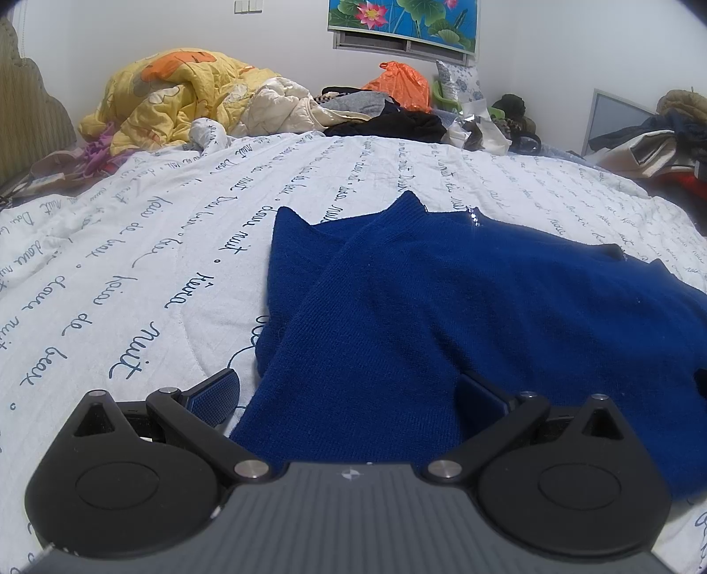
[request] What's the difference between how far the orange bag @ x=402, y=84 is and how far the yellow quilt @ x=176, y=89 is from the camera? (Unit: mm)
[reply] Close to 684mm.
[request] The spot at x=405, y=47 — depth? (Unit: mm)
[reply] That's 1826mm.
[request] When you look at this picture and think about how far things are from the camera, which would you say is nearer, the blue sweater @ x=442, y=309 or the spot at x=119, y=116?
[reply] The closer one is the blue sweater @ x=442, y=309.
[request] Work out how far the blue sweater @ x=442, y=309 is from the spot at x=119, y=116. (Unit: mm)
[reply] My estimate is 906mm.
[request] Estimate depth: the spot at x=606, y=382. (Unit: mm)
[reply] Roughly 130mm.
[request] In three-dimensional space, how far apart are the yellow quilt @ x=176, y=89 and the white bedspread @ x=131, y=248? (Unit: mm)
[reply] roughly 615mm
